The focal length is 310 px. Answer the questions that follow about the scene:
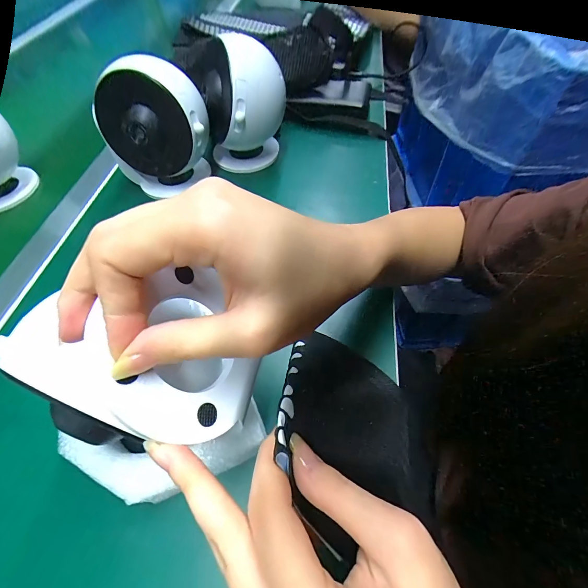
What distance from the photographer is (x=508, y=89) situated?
30.2cm

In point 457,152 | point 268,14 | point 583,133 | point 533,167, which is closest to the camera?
point 583,133

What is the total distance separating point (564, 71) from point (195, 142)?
33.4cm

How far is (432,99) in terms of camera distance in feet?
1.547

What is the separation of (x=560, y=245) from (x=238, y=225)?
22.2cm

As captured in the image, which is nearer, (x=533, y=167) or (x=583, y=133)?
(x=583, y=133)

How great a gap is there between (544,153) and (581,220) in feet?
0.523

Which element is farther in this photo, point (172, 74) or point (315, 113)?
point (315, 113)

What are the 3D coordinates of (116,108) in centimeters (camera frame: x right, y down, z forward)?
(-17.0, -17.7, 29.3)

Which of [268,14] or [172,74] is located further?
[268,14]

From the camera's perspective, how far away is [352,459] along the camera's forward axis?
297 millimetres

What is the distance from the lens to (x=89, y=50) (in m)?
0.705

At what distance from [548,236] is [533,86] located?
0.583 ft

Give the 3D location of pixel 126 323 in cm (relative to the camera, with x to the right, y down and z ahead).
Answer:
(-5.8, 1.0, 10.5)

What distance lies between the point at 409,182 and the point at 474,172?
0.255 meters

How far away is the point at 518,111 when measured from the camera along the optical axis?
0.977 ft

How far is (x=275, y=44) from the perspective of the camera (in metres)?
0.550

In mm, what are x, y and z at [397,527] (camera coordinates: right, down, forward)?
(36, 82, 107)

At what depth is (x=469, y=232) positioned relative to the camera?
0.242 meters

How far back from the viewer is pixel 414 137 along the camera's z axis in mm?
538

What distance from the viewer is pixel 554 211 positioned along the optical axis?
197 mm

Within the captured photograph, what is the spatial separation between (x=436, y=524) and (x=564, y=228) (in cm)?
25.8

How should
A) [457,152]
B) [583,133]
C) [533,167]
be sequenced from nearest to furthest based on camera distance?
[583,133] < [533,167] < [457,152]
